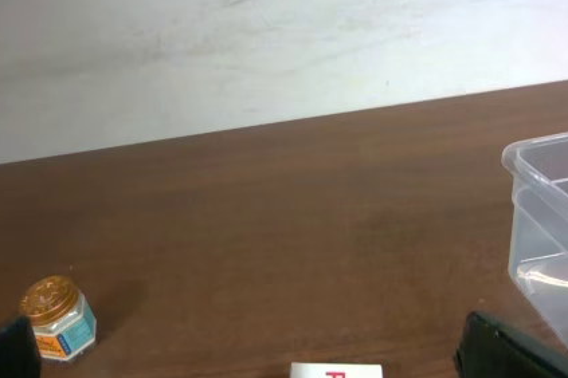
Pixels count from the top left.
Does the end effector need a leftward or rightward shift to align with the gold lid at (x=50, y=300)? left
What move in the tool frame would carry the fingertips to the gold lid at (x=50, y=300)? left 0.136 m, then down 0.127 m, then forward 0.156 m
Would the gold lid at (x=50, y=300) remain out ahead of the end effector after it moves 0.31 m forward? no
